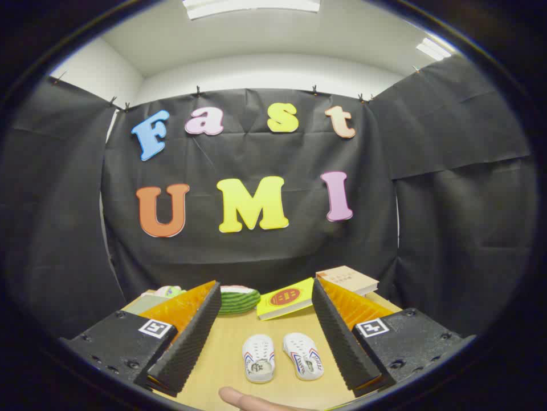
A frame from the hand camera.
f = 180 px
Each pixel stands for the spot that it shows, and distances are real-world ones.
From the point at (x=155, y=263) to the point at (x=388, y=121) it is 1674 millimetres.
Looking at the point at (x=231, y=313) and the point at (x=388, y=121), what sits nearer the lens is the point at (x=231, y=313).
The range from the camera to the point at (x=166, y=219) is 838 millimetres.
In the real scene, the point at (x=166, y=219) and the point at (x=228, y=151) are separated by 523 millimetres, point to point.
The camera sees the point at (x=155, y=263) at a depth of 797 millimetres.
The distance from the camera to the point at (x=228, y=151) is 893 millimetres.
